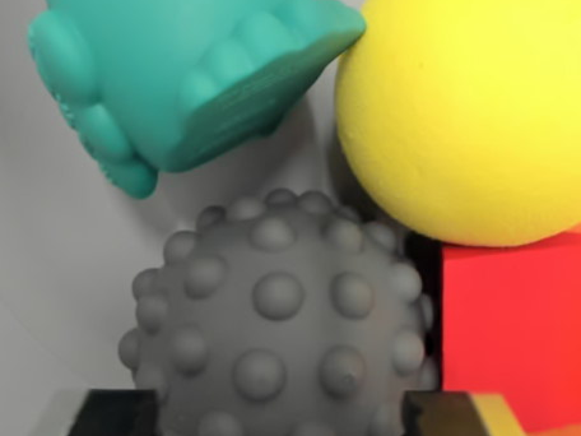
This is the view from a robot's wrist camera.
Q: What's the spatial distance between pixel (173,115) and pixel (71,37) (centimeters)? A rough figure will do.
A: roughly 2 centimeters
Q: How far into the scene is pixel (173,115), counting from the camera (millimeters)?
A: Maybe 110 millimeters.
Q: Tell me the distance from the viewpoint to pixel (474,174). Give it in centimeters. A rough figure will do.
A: Estimated at 11 centimeters.
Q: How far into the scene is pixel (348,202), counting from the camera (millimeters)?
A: Its depth is about 165 millimeters.
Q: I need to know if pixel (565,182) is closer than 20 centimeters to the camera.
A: yep
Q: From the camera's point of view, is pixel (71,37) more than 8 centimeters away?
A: yep
